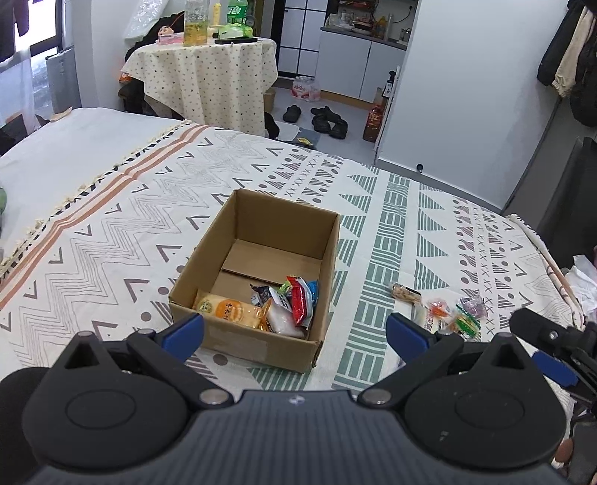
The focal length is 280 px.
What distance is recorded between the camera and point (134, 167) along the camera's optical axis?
57.1 cm

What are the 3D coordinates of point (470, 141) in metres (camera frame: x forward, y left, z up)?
(1.255, -0.986, 0.604)

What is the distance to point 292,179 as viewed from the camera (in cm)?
60.5

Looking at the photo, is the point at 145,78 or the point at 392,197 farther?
the point at 145,78

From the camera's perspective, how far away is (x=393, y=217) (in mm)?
541

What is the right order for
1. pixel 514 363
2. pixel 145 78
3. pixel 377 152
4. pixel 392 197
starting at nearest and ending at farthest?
pixel 514 363 → pixel 392 197 → pixel 145 78 → pixel 377 152

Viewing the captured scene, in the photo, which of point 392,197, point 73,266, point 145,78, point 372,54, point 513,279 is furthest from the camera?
point 372,54

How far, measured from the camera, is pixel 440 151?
4.516 feet

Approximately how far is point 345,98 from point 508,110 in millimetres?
1679

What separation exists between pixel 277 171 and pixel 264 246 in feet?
0.850

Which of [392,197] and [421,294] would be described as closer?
[421,294]

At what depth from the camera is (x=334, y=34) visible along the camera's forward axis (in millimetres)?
1993

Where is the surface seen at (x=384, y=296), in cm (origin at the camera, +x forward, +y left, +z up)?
(39.8, -13.4, -7.0)

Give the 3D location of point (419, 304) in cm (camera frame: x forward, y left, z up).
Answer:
(38.1, -18.6, -8.3)

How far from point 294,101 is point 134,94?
1.506 metres

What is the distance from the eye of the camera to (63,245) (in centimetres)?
37.6

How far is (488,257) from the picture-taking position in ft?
1.593

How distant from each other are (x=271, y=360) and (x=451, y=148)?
156.3 cm

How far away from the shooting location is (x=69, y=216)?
43.1cm

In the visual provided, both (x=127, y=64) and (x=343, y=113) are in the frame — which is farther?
(x=343, y=113)

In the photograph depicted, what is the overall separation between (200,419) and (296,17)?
3.451 m

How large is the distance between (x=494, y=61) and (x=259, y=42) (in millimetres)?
1176

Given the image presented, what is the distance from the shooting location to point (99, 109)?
2.754 feet
